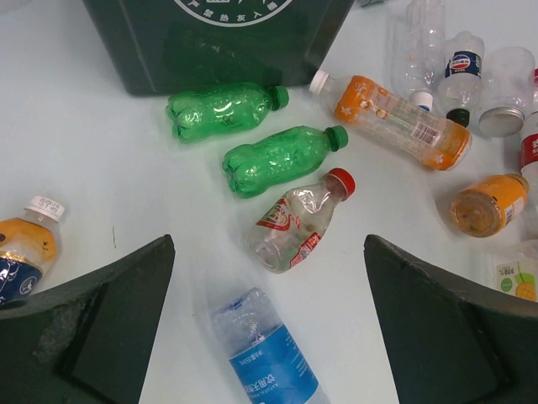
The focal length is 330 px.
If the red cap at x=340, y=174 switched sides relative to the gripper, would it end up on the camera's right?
no

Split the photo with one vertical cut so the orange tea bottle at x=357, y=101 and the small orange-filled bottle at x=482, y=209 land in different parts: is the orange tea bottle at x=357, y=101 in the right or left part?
left

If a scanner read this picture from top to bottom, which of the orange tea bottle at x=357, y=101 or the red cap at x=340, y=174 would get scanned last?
the red cap

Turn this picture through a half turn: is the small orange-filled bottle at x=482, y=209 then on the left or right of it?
left

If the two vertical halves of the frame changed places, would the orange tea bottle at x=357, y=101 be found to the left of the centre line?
yes

